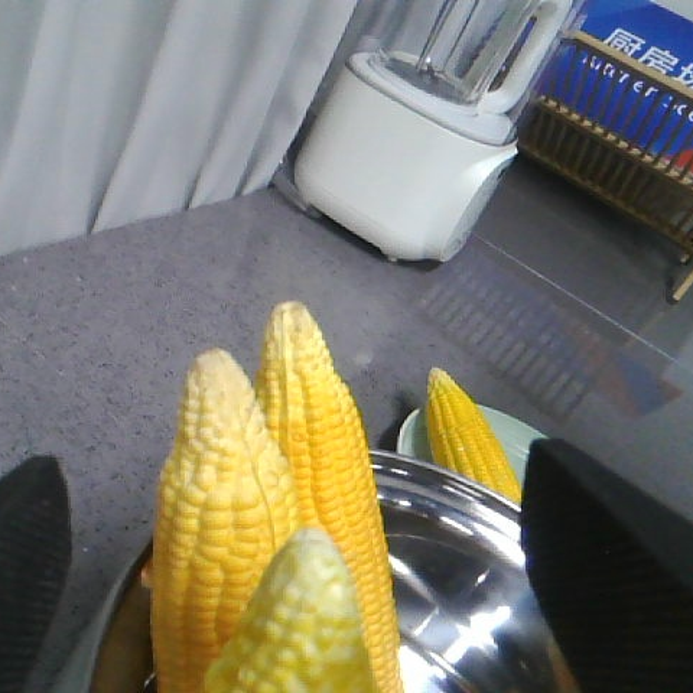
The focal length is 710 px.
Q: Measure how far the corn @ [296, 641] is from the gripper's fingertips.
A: 1.1 in.
